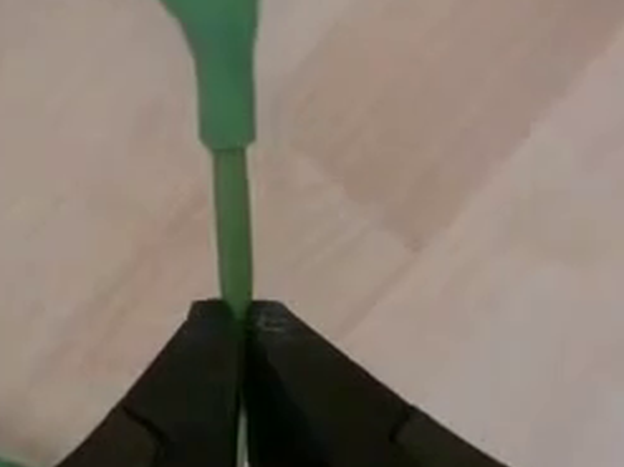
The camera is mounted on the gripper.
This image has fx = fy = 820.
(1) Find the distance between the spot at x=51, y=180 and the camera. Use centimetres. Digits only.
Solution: 17.1
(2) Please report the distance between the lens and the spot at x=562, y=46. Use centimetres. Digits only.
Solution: 19.2
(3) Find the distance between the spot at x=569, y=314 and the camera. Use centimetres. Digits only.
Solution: 19.8
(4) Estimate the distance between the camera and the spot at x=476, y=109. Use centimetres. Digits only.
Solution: 18.9
